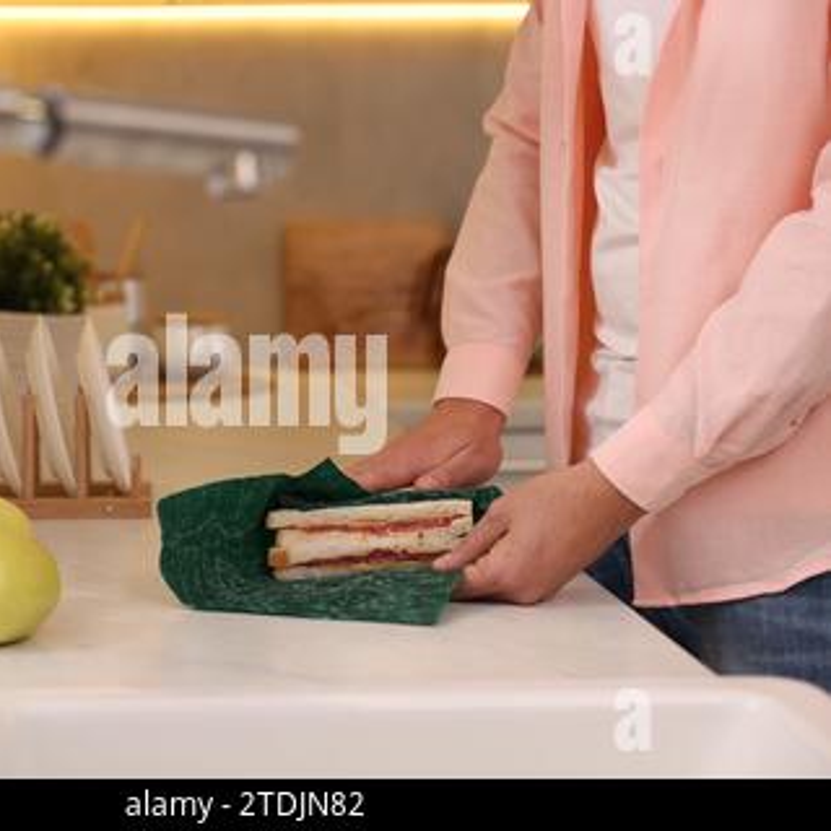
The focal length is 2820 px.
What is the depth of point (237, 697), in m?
1.61
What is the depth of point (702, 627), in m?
1.95
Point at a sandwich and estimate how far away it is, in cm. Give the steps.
Location: (364, 538)
Endpoints: (268, 554), (471, 523)
Span in pixels = √((471 - 268)² + (554 - 523)²) = 205 px
Real span ≈ 13.7 cm
Depth = focal length · real span / span in pixels = 2820 · 13.7 / 205 = 188.5 cm
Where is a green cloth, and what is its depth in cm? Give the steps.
Location: (242, 546)
Endpoints: (162, 536), (455, 575)
Span in pixels = √((455 - 162)² + (575 - 536)²) = 296 px
Real span ≈ 19.6 cm
Depth = focal length · real span / span in pixels = 2820 · 19.6 / 296 = 186.7 cm
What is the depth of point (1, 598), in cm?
171.7
